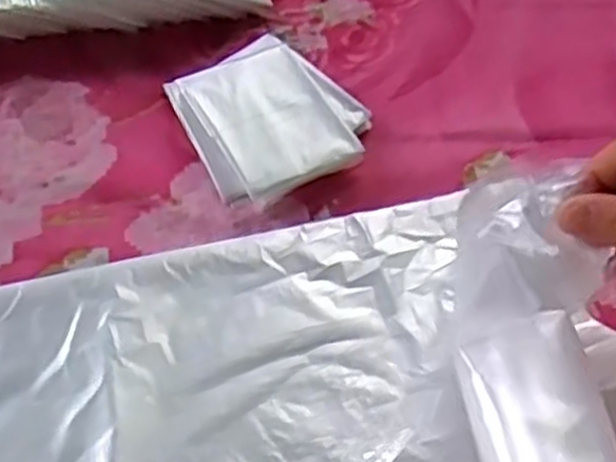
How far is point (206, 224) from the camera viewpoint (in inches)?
15.22

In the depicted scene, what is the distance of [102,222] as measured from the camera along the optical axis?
38.5 cm

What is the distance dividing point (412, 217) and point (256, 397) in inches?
4.66

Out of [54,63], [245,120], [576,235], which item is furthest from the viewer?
[54,63]

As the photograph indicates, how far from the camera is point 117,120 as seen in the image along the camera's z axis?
0.423m

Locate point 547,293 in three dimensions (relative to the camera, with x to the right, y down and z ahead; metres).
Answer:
(0.090, 0.024, 0.309)

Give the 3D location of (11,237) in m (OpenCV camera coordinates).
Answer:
(-0.139, 0.003, 0.378)

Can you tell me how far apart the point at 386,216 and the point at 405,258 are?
0.082ft

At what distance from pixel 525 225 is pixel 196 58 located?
217 millimetres

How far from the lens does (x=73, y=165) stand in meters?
0.405

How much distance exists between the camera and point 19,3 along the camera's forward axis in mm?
428

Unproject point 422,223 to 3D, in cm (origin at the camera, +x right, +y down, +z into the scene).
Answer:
(5.5, -0.4, 39.3)

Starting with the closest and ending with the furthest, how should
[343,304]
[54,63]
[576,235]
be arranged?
[576,235]
[343,304]
[54,63]

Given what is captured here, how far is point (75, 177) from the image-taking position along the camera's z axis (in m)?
0.400

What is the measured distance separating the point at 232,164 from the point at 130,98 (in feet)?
0.262

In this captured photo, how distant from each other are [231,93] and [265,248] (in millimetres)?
86

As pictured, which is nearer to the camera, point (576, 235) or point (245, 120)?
point (576, 235)

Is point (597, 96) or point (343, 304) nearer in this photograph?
point (343, 304)

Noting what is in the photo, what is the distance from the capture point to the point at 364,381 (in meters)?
0.344

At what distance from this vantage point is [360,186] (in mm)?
404

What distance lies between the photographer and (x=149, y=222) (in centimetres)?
38.6

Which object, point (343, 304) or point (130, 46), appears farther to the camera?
point (130, 46)

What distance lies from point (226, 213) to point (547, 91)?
0.626ft
